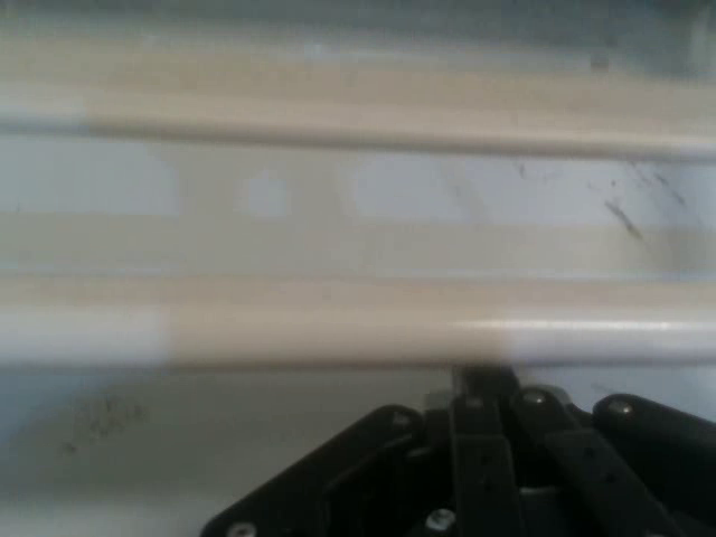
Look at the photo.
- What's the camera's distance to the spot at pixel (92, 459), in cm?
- around 21.6 centimeters
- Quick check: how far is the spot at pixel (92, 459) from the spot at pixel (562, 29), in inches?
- around 11.6 inches
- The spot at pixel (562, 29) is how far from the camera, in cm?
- around 35.0 centimeters
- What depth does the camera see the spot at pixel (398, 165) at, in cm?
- around 28.8 centimeters
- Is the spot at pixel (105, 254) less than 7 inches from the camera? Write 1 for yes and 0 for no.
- 0
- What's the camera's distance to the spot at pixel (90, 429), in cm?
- around 22.0 centimeters
